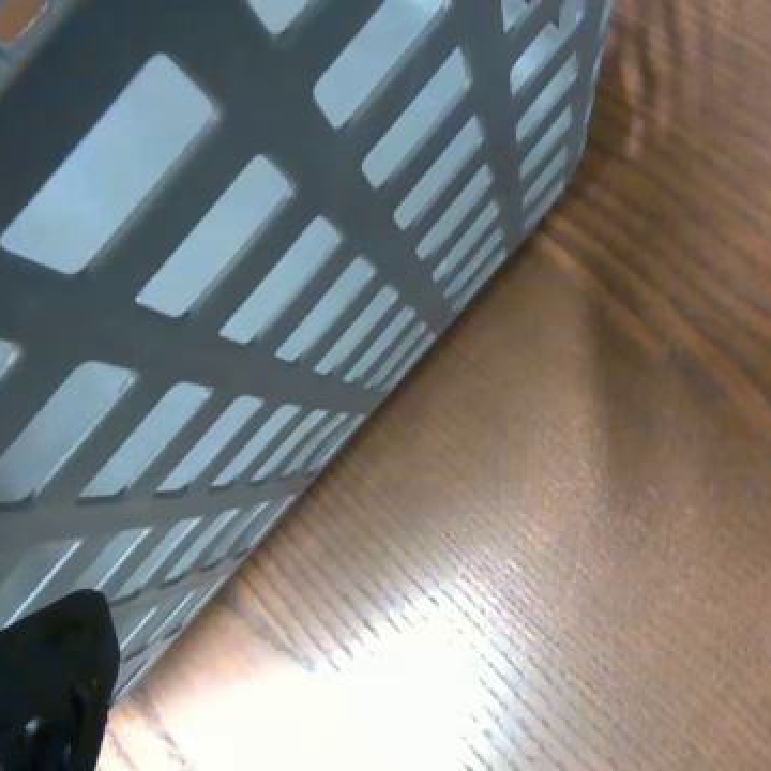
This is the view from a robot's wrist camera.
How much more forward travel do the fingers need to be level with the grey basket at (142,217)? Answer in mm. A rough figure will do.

approx. 10 millimetres

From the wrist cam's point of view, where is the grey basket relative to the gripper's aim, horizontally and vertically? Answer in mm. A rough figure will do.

34 millimetres to the left / 55 millimetres up

